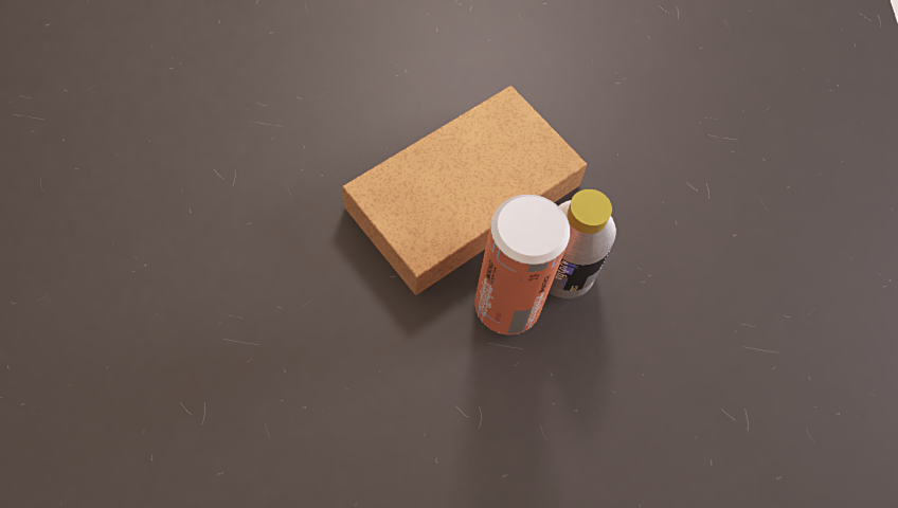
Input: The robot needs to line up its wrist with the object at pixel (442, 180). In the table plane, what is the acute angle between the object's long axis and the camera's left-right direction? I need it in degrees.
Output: 38 deg.
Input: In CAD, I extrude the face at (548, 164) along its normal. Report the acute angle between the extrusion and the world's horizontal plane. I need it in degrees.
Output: 90 deg.
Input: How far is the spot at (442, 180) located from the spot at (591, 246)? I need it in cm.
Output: 14 cm.
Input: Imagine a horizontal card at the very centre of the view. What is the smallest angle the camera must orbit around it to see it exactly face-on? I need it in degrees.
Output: 27 deg.
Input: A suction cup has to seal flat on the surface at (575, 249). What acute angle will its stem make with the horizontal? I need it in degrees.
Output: 31 deg.
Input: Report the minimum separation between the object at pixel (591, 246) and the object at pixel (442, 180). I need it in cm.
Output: 3 cm.
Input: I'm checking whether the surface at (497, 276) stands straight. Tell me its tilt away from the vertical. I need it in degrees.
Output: 0 deg.
